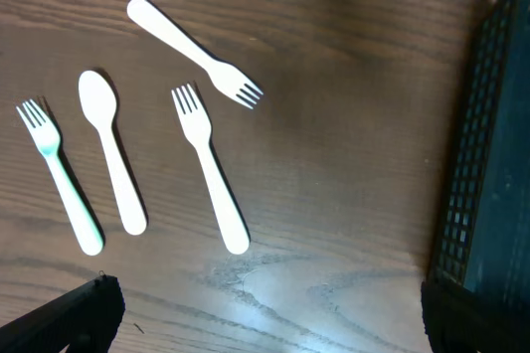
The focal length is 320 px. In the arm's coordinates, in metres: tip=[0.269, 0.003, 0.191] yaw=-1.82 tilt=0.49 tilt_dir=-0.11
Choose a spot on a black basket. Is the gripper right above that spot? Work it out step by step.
Black basket: pixel (507, 259)
Where the gripper would land: (282, 222)
Error right in the picture ≈ 0.196 m
Error up in the picture ≈ -0.028 m
Picture right, in the arm's axes = (cos(yaw), sin(yaw)) = (cos(-1.82), sin(-1.82)) = (-0.247, -0.969)
Picture up, in the arm's axes = (-sin(yaw), cos(yaw)) = (0.969, -0.247)
Move = error right × picture right + error up × picture up = 0.196 × (-0.247, -0.969) + (-0.028) × (0.969, -0.247) = (-0.076, -0.183) m
Target = tip + move = (0.269, 0.003) + (-0.076, -0.183) = (0.193, -0.180) m
Distance to move = √((-0.076)² + (-0.183)²) = 0.198 m
Lined up (within 0.02 m)? 0.198 ≥ 0.02, so no
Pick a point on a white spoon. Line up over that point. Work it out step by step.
White spoon: pixel (98, 100)
Where the gripper would land: (282, 222)
Error right in the picture ≈ -0.179 m
Error up in the picture ≈ 0.113 m
Picture right, in the arm's axes = (cos(yaw), sin(yaw)) = (cos(-1.82), sin(-1.82)) = (-0.247, -0.969)
Picture up, in the arm's axes = (-sin(yaw), cos(yaw)) = (0.969, -0.247)
Move = error right × picture right + error up × picture up = -0.179 × (-0.247, -0.969) + 0.113 × (0.969, -0.247) = (0.154, 0.146) m
Target = tip + move = (0.269, 0.003) + (0.154, 0.146) = (0.423, 0.149) m
Distance to move = √(0.154² + 0.146²) = 0.212 m
Already lined up (within 0.02 m)? 0.212 ≥ 0.02, so no
